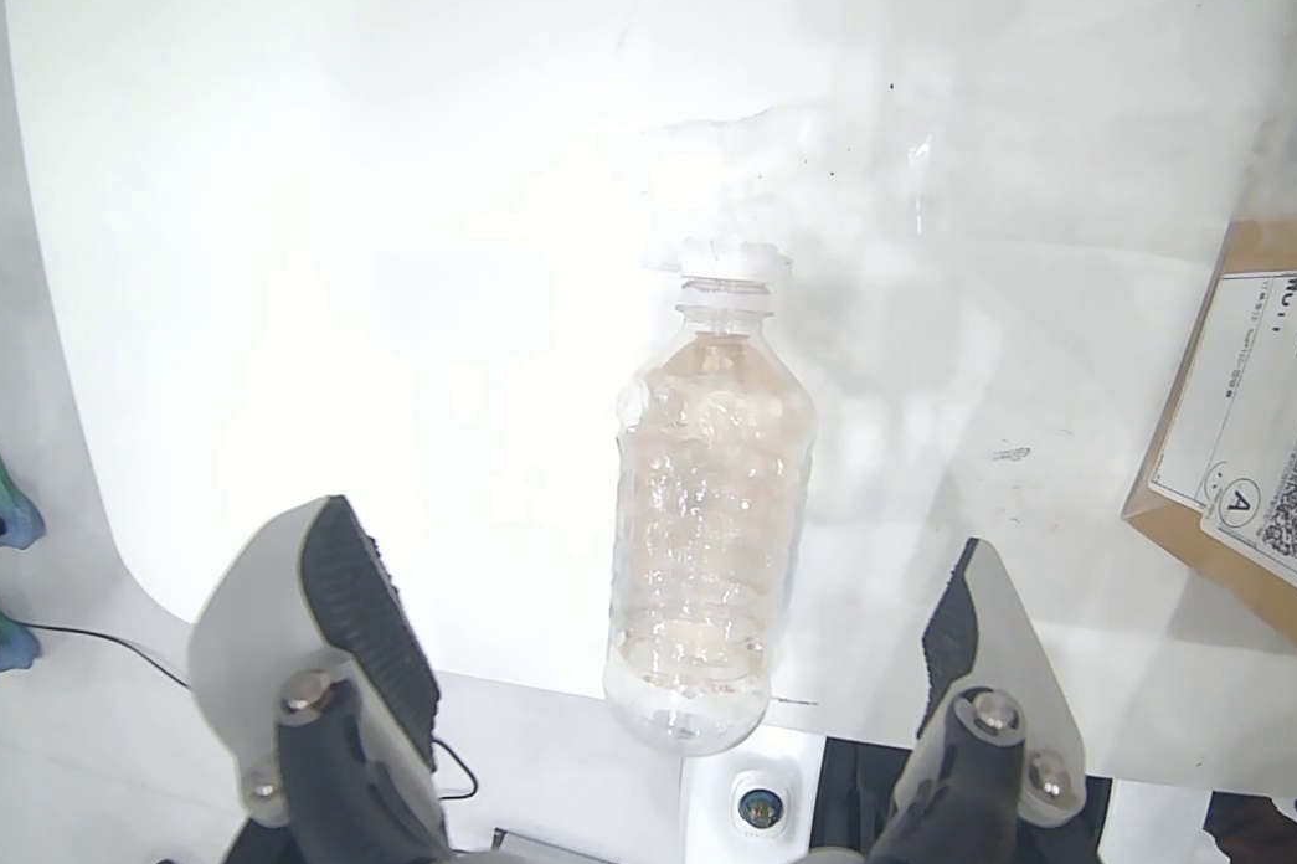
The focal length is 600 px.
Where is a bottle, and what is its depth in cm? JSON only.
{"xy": [706, 524], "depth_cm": 19.4}
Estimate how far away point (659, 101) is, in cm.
19.9
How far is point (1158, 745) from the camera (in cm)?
26.1
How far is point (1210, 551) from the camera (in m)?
0.188
